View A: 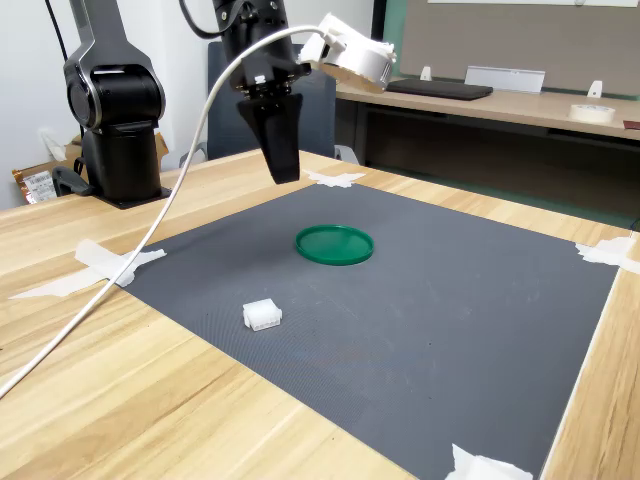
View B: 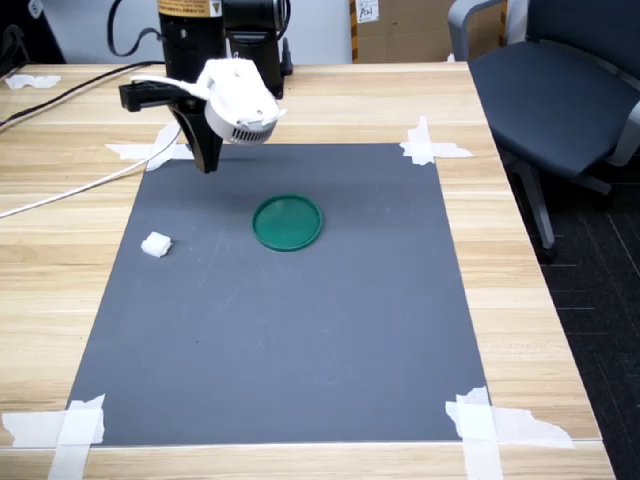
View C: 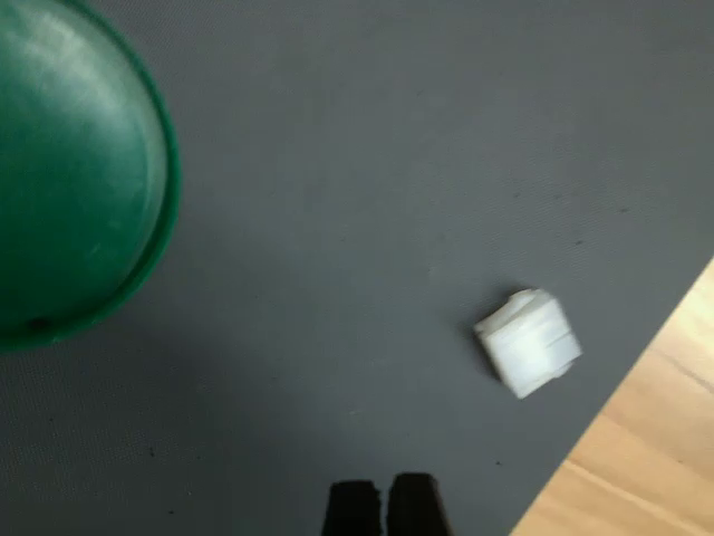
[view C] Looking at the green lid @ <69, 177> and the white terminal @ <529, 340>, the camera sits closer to the green lid.
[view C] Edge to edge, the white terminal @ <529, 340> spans three centimetres.
